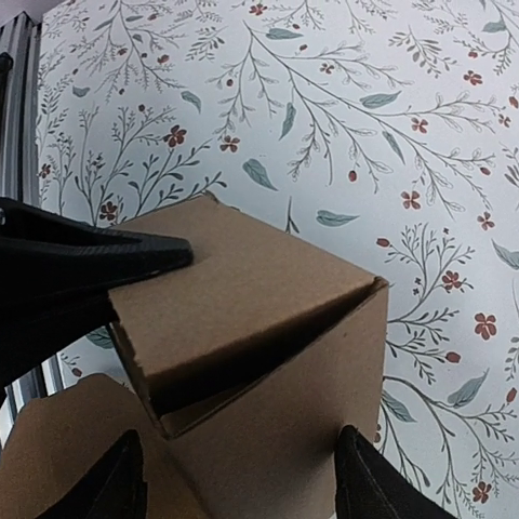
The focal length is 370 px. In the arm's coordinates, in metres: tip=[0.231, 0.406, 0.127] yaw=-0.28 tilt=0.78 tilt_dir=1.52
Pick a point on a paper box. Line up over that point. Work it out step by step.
Paper box: at (250, 348)
Where the gripper would land: (238, 447)
Gap right in the image ≈ 0.009 m
Gap up in the image ≈ 0.027 m
Image right, in the arm's axes = (cos(yaw), sin(yaw)) = (cos(-0.28), sin(-0.28)) = (0.961, -0.276)
Image up, in the arm's axes = (-sin(yaw), cos(yaw)) = (0.276, 0.961)
Move = gap right * image right + gap up * image up = 0.009 * (0.961, -0.276) + 0.027 * (0.276, 0.961) = (0.016, 0.023) m
Goal = tip + move = (0.231, 0.406) + (0.016, 0.023) = (0.247, 0.429) m
Distance to move = sqrt(0.016^2 + 0.023^2) = 0.028 m
Lined up before moving (within 0.02 m)? 0.028 >= 0.02, so no
